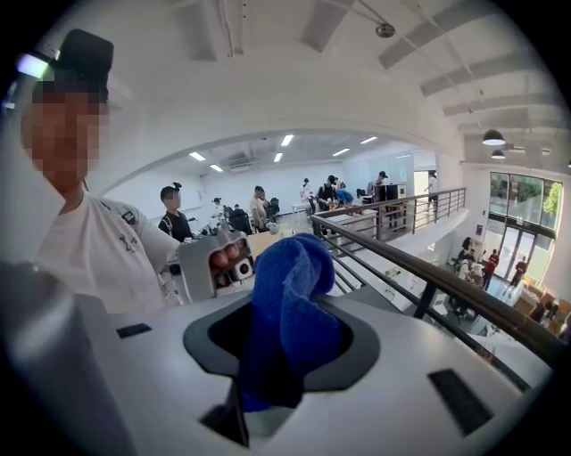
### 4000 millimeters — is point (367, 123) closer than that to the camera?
Yes

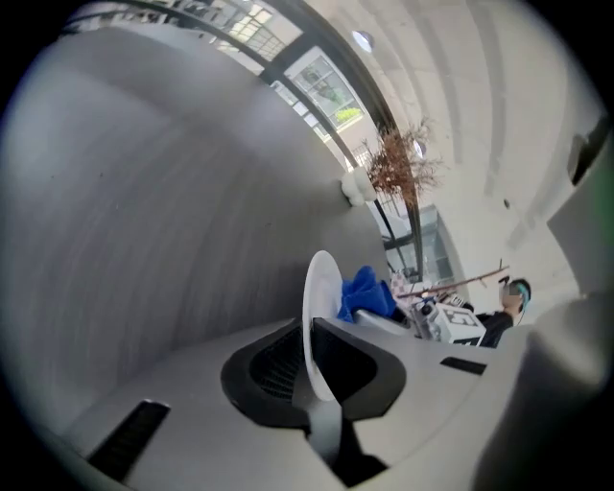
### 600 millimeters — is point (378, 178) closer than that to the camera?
Yes

